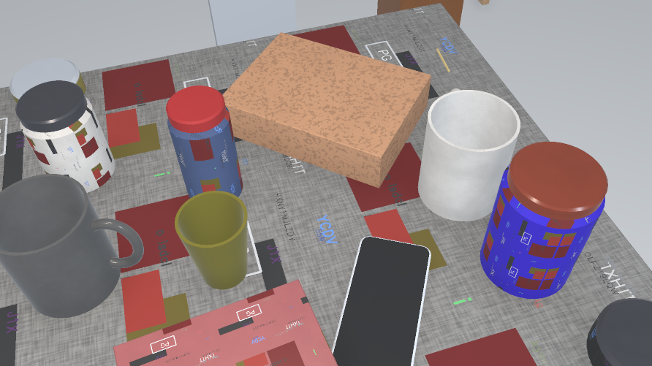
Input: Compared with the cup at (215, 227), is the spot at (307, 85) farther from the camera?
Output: Yes.
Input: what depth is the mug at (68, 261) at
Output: 524 mm.
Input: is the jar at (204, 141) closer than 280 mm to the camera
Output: No.
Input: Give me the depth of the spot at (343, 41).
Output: 858 mm.
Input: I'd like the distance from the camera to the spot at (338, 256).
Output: 615 mm.
